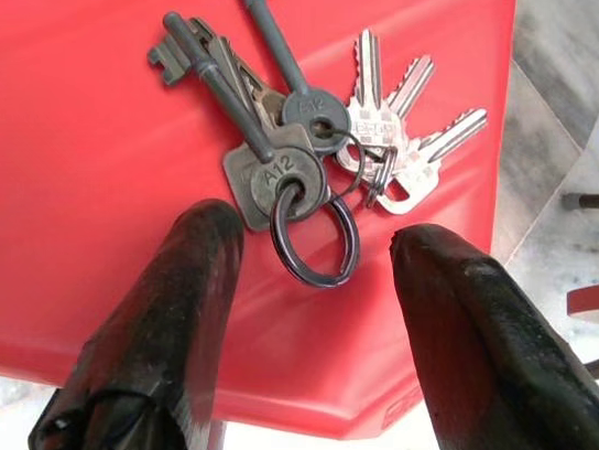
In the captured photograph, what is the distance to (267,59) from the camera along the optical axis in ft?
0.39

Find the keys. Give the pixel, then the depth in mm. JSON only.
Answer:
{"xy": [300, 150], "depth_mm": 109}

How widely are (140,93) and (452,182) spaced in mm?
91

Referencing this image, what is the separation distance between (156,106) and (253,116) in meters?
0.03

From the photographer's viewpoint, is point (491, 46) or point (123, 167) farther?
point (491, 46)

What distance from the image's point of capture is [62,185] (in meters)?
0.10

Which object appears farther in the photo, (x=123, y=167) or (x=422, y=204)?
(x=422, y=204)

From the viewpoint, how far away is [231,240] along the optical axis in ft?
0.29

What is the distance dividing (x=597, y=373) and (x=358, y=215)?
57.2 centimetres

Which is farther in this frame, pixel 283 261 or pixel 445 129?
pixel 445 129

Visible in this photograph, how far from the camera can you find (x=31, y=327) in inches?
3.75

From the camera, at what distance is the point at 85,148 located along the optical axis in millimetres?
103

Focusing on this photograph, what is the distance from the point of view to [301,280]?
10.8 centimetres

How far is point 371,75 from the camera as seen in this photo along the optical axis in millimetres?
126

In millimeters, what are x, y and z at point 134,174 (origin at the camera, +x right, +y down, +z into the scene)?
(-40, -12, 107)

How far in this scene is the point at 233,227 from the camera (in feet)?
0.30

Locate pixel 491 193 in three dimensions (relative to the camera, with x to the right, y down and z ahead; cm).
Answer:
(6.4, -1.0, 15.0)

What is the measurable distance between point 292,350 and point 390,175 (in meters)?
0.05
